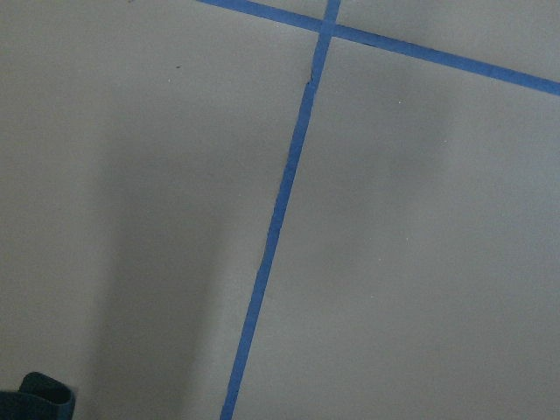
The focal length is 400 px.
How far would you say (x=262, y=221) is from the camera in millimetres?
342

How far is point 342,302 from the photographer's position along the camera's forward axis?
1.137ft

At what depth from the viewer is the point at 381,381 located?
35.1 centimetres

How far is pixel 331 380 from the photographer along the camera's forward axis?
35.1 centimetres

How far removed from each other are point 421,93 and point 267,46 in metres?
0.13

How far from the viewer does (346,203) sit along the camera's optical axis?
0.34 m

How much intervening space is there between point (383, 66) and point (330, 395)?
0.930ft

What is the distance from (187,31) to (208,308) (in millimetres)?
231

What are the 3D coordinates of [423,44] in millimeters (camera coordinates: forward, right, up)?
(332, 116, 135)

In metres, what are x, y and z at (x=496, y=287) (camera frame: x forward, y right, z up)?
(0.345, 0.184, -0.067)

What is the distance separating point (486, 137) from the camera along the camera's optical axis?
337 millimetres

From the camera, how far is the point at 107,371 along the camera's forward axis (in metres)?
0.35

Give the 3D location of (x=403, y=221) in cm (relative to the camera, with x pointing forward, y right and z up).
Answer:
(34.2, 10.4, -1.1)

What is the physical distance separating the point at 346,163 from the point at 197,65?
5.82 inches

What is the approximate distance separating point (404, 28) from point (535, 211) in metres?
0.19

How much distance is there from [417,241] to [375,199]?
51 mm

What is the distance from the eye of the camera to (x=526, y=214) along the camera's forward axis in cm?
34.1

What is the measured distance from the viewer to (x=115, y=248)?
0.34 metres
